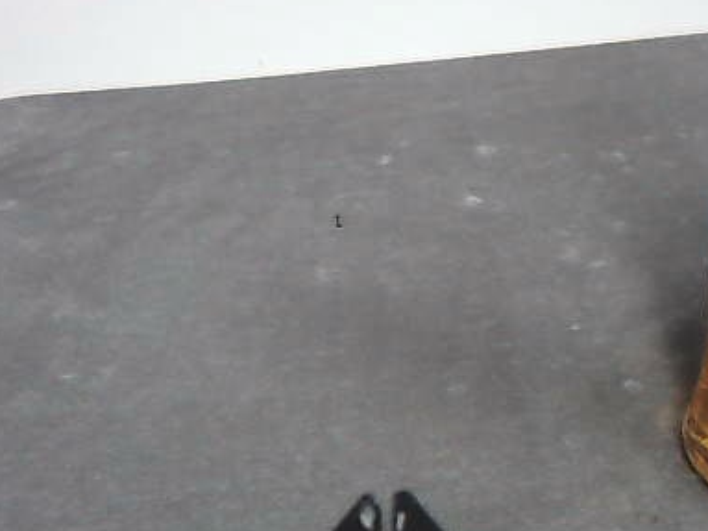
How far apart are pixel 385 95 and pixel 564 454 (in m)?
0.40

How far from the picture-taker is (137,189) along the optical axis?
52.5 cm

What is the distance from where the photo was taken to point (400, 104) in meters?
0.61

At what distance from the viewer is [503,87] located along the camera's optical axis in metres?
0.62

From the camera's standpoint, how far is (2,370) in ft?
1.21

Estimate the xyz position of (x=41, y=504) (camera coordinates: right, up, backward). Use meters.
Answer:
(-0.109, -0.084, -0.294)

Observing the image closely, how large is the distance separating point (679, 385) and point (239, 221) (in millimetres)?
257

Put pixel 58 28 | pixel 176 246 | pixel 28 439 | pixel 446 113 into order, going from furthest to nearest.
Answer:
pixel 58 28
pixel 446 113
pixel 176 246
pixel 28 439

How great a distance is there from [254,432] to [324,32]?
1.441 ft

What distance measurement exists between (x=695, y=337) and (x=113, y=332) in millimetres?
254

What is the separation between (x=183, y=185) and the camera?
52.4 centimetres

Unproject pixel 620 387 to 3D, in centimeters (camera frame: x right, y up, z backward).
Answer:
(10.2, -4.7, -31.7)

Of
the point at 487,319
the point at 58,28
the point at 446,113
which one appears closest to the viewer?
the point at 487,319

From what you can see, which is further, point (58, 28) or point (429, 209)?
point (58, 28)

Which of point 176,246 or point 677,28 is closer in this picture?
point 176,246

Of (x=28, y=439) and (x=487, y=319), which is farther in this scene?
(x=487, y=319)

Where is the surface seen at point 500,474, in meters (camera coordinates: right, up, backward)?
(0.050, -0.072, -0.284)

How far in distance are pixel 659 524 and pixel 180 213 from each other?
323 millimetres

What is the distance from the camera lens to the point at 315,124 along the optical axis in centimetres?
59.4

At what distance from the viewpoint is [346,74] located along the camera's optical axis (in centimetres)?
68.4

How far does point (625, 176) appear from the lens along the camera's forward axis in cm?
47.5

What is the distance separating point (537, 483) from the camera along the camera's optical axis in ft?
0.91

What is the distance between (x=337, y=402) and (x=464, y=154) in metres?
0.25
